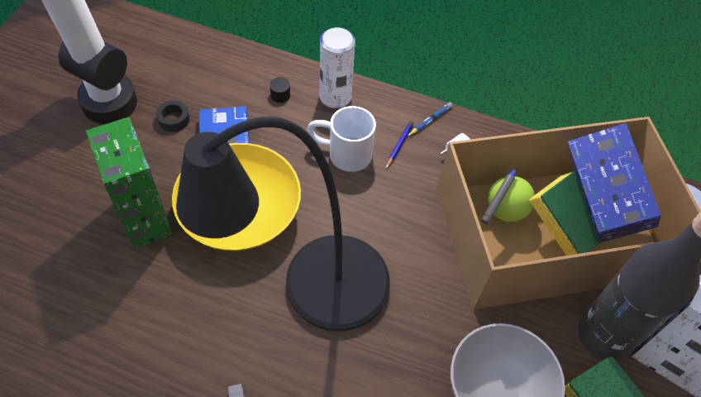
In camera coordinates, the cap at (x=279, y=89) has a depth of 110 cm.
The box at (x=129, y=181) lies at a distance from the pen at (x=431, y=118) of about 50 cm.
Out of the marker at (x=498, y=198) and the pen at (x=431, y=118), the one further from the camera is the pen.
